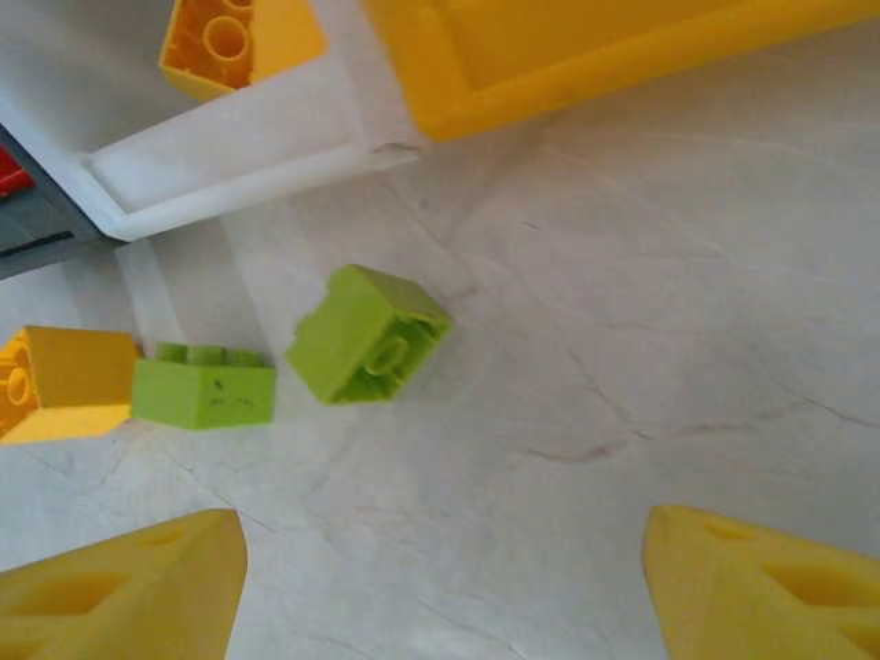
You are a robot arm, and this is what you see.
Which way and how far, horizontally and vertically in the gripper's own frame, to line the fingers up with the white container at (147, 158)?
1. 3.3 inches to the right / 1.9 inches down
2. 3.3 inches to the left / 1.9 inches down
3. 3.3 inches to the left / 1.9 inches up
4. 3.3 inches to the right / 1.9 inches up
3
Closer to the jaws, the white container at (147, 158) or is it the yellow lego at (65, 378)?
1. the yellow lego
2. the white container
2
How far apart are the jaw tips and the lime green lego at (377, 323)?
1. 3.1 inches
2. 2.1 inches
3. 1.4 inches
2
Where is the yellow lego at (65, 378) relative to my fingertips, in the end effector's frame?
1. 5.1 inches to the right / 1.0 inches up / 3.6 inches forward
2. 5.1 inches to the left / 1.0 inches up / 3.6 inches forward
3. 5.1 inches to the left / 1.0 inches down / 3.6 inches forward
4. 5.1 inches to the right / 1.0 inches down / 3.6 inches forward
3
